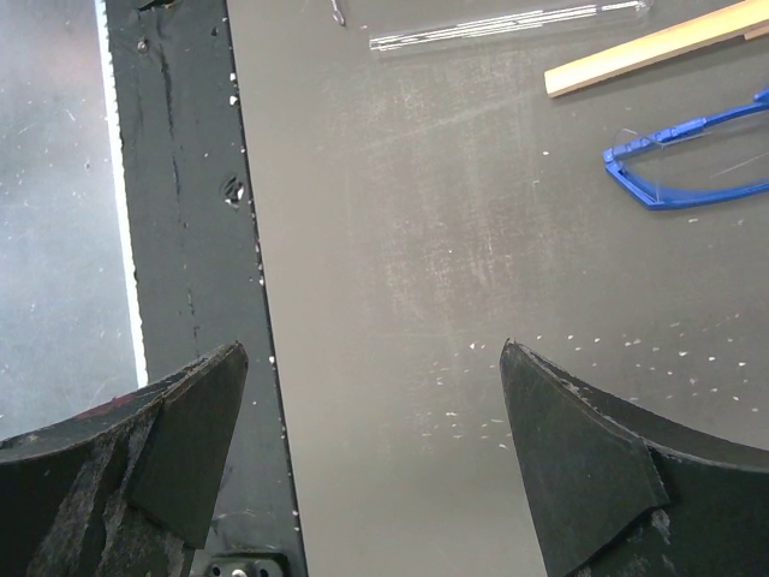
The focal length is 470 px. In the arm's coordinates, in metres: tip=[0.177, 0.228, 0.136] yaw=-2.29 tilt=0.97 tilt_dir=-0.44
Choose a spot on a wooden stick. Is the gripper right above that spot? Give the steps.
Wooden stick: pixel (735, 21)
Spot straight below the gripper: (459, 336)
Gap right in the image ≈ 0.129 m
Gap up in the image ≈ 0.144 m
Image right, in the arm's axes = (cos(yaw), sin(yaw)) = (cos(-2.29), sin(-2.29)) = (-0.659, -0.752)
Image up, in the arm's axes = (-sin(yaw), cos(yaw)) = (0.752, -0.659)
Move = gap right · image right + gap up · image up = 0.129 · (-0.659, -0.752) + 0.144 · (0.752, -0.659) = (0.023, -0.192) m
Target = tip + move = (0.177, 0.228) + (0.023, -0.192) = (0.200, 0.036) m
Distance to move = √(0.023² + (-0.192)²) = 0.193 m
Lined up (within 0.02 m)? 0.193 ≥ 0.02, so no
